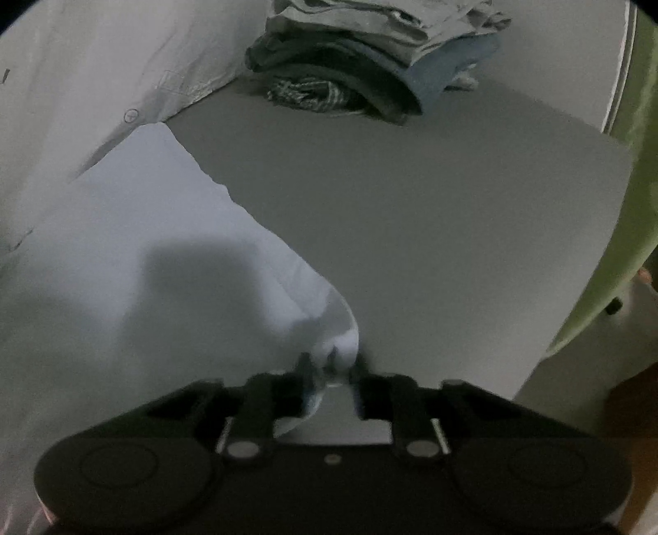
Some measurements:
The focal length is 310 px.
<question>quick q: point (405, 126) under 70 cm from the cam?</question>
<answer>yes</answer>
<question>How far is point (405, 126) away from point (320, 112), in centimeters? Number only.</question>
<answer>11.8</answer>
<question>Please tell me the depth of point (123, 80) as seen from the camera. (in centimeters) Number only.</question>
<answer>32.6</answer>
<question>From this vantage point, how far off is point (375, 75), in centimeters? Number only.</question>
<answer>26.3</answer>
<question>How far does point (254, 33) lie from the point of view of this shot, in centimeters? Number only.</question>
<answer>44.9</answer>
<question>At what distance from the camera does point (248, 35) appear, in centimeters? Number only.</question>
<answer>44.1</answer>
